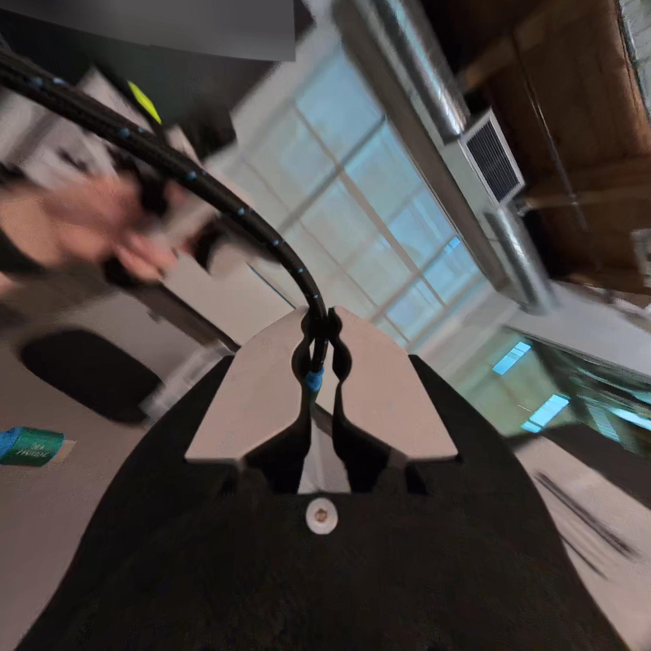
point column 88, row 478-to-point column 618, row 472 depth gap: 11 cm
point column 204, row 416 distance to camera: 7 cm
depth of point column 410, row 458: 6 cm
point column 618, row 472 to point column 88, row 478 straight line: 71 cm
closer to viewer point column 247, row 365 vs point column 592, row 514: Point column 247, row 365
point column 514, row 15 depth from viewpoint: 194 cm
measured distance point column 514, row 15 to point column 204, row 416: 322 cm
